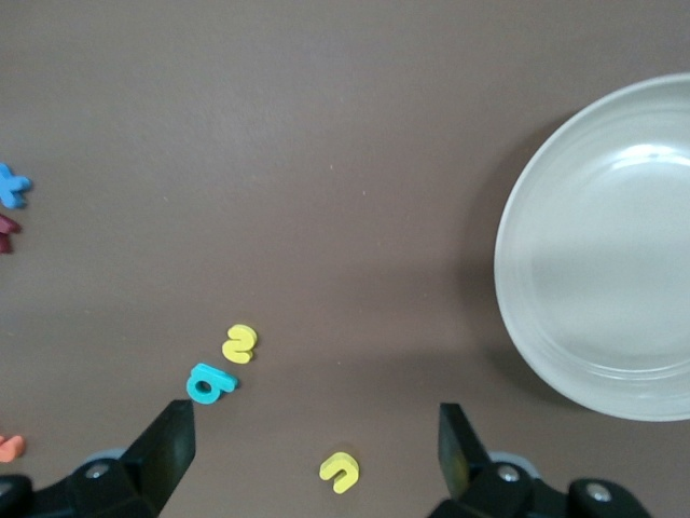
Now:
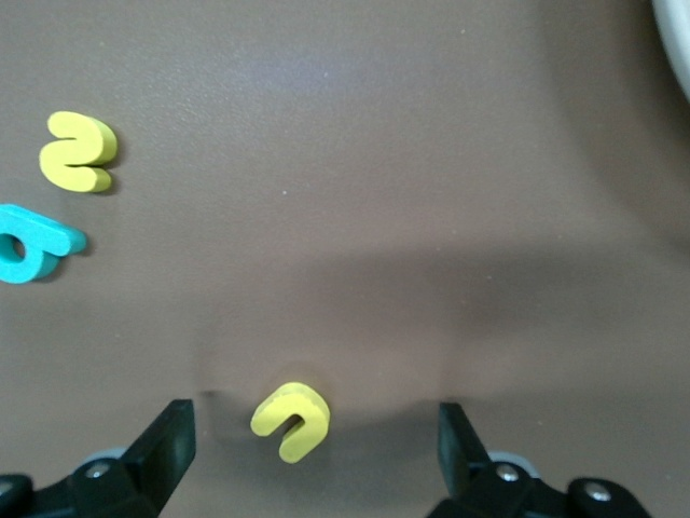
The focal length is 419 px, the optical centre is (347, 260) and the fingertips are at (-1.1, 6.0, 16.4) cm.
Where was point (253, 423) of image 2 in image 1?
[321, 474]
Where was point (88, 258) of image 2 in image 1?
[239, 390]
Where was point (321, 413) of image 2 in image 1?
[355, 468]
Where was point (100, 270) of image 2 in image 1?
[245, 396]
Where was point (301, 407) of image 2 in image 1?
[345, 465]
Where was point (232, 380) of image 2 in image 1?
[307, 453]
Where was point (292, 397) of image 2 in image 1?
[340, 460]
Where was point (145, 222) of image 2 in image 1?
[268, 374]
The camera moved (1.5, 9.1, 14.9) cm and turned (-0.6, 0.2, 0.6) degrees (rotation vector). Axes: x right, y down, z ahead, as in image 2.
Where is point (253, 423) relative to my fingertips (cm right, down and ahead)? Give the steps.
Match in image 1: (321, 474)
Lens distortion: small
With the camera's turn undone = (321, 474) rotated by (0.6, -0.2, -0.6) degrees = (322, 469)
Disparity in x = 322 - 253 = 69 px
Pixels from centre = 322 - 347 = -25 px
Depth = (focal length * move right - pixels from centre * move ahead) / disparity = (419 * 1.5 - (-25) * 14.9) / 69 = (628.5 - (-372.5)) / 69 = 1001 / 69 = 14.5 cm
Right of the camera = (x - centre x) * depth / focal length = (253 - 347) * 14.5 / 419 = -3.3 cm
Down from the camera = (y - centre y) * depth / focal length = (423 - 260) * 14.5 / 419 = 5.6 cm
Offset = (right, down, depth) - fingertips = (-3.3, 5.6, 14.5) - (-1.1, 6.0, 16.4) = (-2.2, -0.4, -1.9) cm
Between the fingers? maybe
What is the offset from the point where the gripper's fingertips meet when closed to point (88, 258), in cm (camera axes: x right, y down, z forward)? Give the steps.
Match in image 1: (239, 390)
Lens distortion: small
With the camera's turn undone = (239, 390) rotated by (0.6, -0.2, -0.6) degrees = (239, 386)
Disparity in x = 239 - 88 = 151 px
Pixels from centre = 239 - 347 = -108 px
Depth = (focal length * move right - pixels from centre * move ahead) / disparity = (419 * 1.5 - (-108) * 14.9) / 151 = (628.5 - (-1609.2)) / 151 = 2237.7 / 151 = 14.8 cm
Right of the camera ~ -9.3 cm
Down from the camera ~ -0.1 cm
Offset = (right, down, depth) - fingertips = (-9.3, -0.1, 14.8) - (-1.1, 6.0, 16.4) = (-8.2, -6.1, -1.6) cm
Between the fingers? no
